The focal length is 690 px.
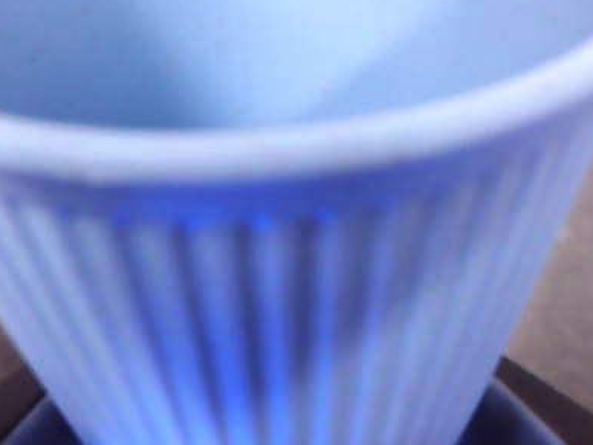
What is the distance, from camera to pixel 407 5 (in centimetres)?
10.8

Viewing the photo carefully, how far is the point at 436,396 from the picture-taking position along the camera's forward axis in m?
0.08

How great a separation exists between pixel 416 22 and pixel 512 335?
1.165 ft

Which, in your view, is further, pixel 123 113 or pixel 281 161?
pixel 123 113

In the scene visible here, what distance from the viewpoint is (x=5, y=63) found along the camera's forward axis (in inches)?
3.74

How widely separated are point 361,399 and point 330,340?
1.1 centimetres

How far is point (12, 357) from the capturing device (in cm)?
42.5

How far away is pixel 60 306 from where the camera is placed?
0.06 m

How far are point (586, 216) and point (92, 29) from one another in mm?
449

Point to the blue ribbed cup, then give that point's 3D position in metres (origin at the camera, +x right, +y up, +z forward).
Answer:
(248,230), at (-0.004, -0.001, 0.052)

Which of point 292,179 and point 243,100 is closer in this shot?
point 292,179

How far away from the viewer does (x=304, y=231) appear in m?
0.05

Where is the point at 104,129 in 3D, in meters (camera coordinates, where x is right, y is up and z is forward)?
(-0.032, 0.016, 0.113)

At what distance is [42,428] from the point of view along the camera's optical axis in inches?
3.53

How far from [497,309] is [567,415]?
26 mm

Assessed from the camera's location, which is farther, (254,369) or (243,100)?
(243,100)

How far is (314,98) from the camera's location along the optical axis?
123 millimetres

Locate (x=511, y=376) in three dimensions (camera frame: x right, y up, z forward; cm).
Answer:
(3.0, -2.2, 9.9)
